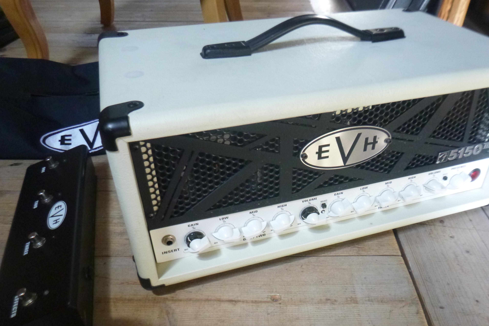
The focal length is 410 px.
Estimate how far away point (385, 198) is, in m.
0.569
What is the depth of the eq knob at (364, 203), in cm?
56.6
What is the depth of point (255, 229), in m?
0.515
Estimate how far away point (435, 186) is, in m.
0.590
